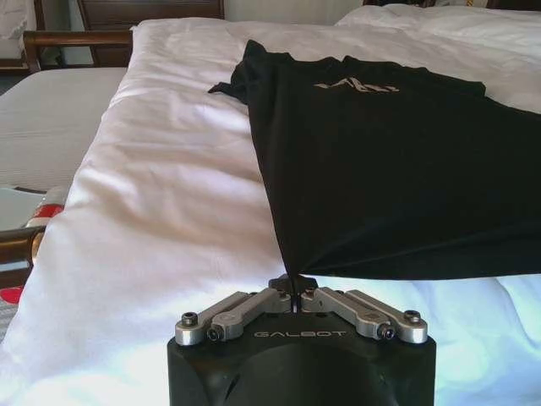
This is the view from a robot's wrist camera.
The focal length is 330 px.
Q: Along the viewing direction, how far away is the spot at pixel (507, 58) (inches)?
A: 35.1 inches
Q: Find the depth of the spot at pixel (104, 351). Answer in inches.
A: 8.7 inches
Q: Which of the spot at pixel (57, 246) and the spot at pixel (465, 167) is the camera farther from?
A: The spot at pixel (465, 167)
Q: Need depth of the spot at pixel (199, 216) from the camera. Answer in inches.
A: 11.4 inches
Q: What is the depth value of the spot at pixel (449, 65) (inches)?
A: 34.1 inches
Q: What is the direct line distance between the spot at pixel (57, 246) and the spot at pixel (465, 167) (inches)?
A: 16.8 inches
Q: Determine the distance from the spot at pixel (382, 51) to the spot at pixel (507, 58). Answer in inches.
A: 12.9 inches
